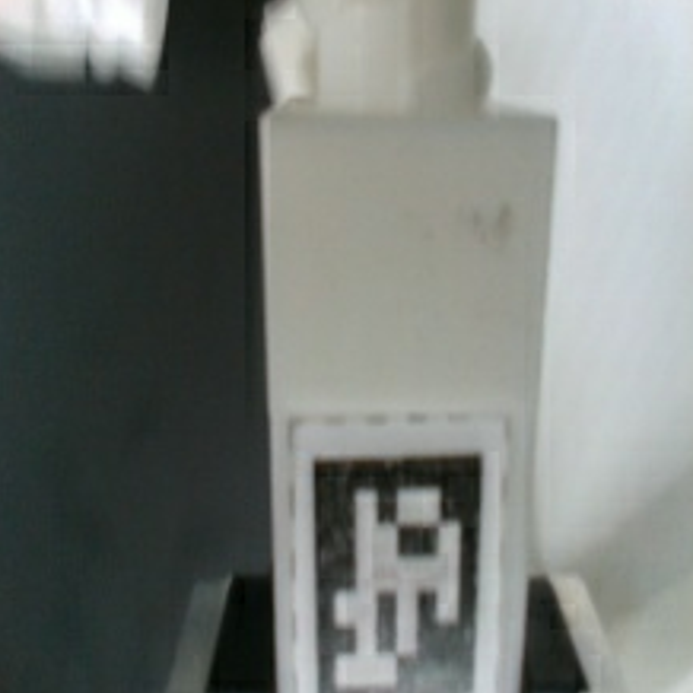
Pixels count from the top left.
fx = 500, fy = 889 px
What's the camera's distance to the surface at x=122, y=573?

19.1 centimeters.

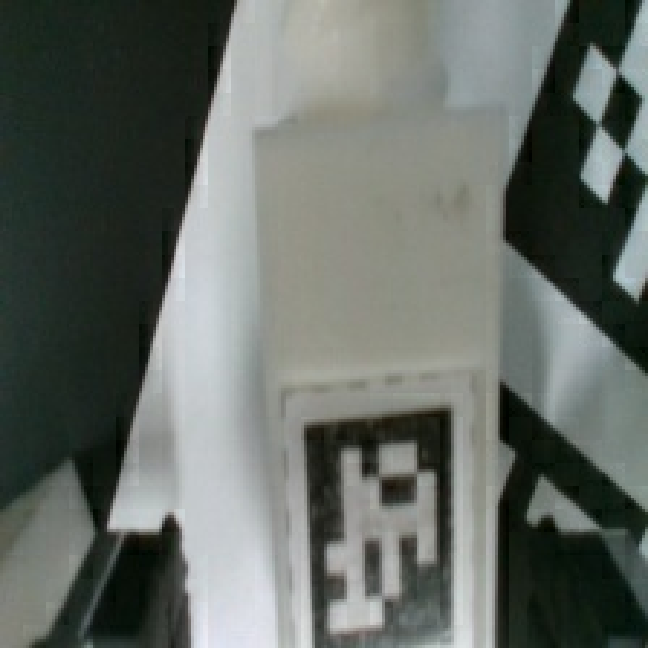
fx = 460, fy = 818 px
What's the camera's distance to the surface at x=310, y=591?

6.3 centimeters.

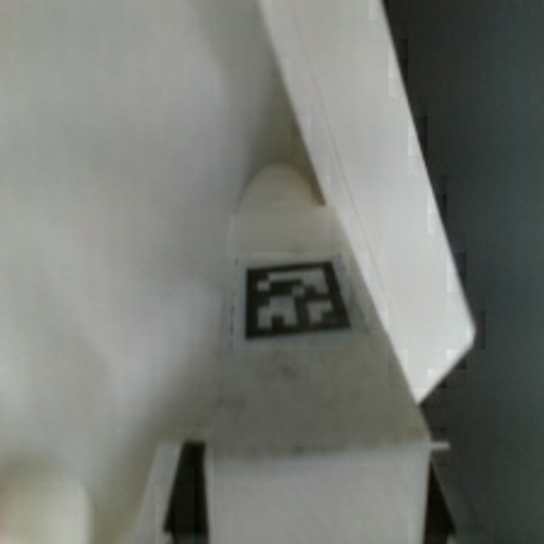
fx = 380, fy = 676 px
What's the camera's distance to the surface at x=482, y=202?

14.5 centimeters.

